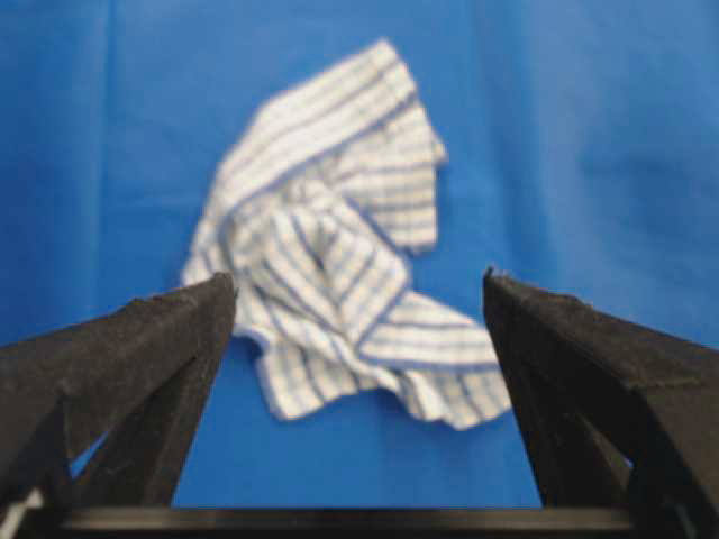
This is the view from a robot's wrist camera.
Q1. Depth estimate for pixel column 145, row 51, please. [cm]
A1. ~55.3 cm

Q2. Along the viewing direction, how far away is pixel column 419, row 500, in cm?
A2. ~43.7 cm

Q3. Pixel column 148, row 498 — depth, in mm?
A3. ~123 mm

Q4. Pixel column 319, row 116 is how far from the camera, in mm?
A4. ~515 mm

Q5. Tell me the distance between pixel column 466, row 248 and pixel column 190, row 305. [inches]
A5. ~14.4 in

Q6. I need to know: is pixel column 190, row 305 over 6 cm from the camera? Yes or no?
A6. yes

